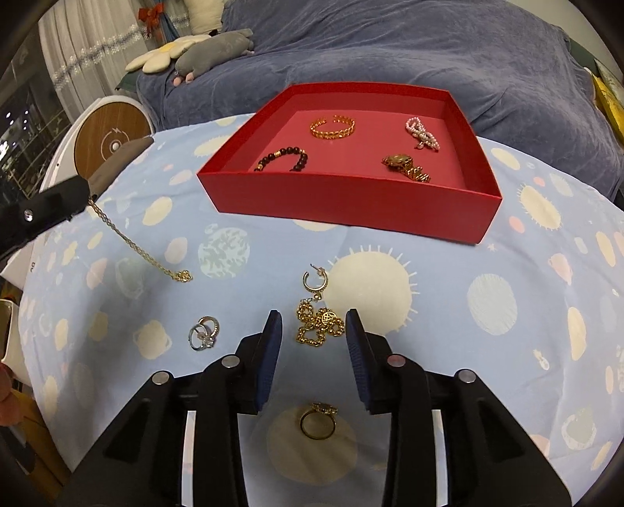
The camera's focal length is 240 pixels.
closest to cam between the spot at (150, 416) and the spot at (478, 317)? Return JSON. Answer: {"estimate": "spot at (150, 416)"}
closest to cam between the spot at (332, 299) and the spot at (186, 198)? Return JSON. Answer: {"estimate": "spot at (332, 299)"}
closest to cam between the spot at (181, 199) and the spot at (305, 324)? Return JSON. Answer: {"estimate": "spot at (305, 324)"}
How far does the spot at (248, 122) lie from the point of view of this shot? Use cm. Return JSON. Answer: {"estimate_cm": 23.8}
